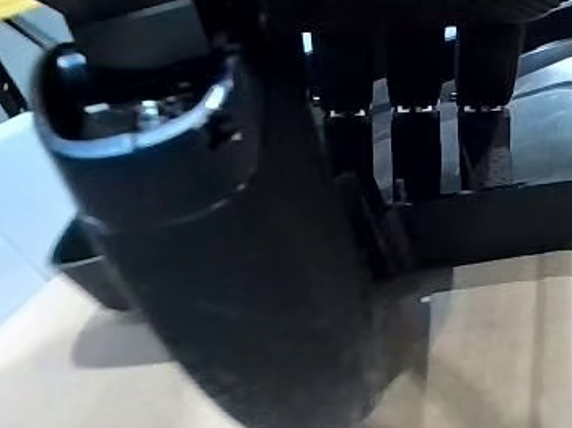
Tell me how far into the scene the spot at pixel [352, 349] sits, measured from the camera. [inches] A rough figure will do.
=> About 3 in
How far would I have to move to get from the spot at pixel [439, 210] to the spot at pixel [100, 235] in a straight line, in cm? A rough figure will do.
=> About 8 cm
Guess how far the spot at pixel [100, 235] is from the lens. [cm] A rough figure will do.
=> About 6 cm
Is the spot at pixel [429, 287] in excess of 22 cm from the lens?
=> Nope
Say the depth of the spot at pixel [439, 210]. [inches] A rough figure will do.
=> About 5 in
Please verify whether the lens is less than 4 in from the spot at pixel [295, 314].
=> Yep
